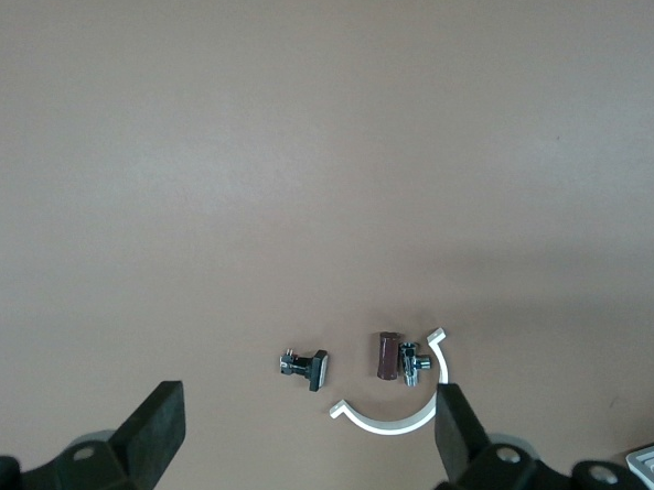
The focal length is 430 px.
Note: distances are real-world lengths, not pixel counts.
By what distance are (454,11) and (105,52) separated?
1.567ft

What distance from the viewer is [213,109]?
23.22 inches

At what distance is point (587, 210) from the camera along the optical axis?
0.573 metres

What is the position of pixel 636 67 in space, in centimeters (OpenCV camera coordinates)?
(41.0, -23.5, 55.1)

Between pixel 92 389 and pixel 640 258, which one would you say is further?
pixel 92 389

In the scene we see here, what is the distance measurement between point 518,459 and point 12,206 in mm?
727

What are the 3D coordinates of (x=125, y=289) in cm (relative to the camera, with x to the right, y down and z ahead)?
(-29.2, 6.4, 62.2)

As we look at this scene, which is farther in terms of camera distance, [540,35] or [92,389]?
[92,389]

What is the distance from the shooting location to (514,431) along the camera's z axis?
1.994 ft

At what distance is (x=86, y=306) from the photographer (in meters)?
0.628

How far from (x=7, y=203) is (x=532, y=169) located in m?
0.741

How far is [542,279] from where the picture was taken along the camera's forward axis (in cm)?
58.5

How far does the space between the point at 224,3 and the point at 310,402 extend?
56.9 centimetres

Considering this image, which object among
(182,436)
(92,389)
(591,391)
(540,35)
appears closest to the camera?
(182,436)

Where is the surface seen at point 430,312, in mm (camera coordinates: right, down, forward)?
(146, 95, 599)

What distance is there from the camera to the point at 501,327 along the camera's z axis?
0.595m

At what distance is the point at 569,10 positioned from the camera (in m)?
0.550

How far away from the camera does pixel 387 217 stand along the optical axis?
59.0cm

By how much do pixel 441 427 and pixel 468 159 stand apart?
49.8 centimetres

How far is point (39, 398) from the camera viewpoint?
0.645m

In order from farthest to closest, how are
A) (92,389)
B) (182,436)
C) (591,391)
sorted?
(92,389) > (591,391) > (182,436)

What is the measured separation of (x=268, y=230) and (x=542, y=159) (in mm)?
387
